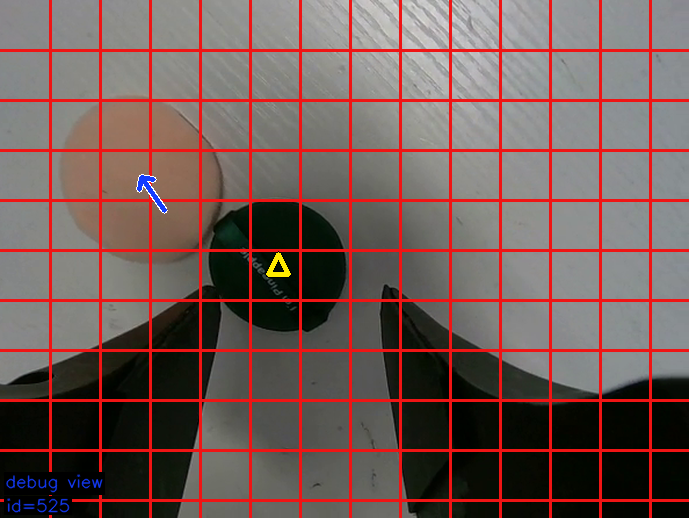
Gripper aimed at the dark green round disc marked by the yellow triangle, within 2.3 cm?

yep

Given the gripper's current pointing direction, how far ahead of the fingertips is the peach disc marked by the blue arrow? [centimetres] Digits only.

3.9

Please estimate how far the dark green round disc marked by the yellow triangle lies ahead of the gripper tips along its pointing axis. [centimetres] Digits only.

2.0

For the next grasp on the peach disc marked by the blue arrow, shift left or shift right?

left

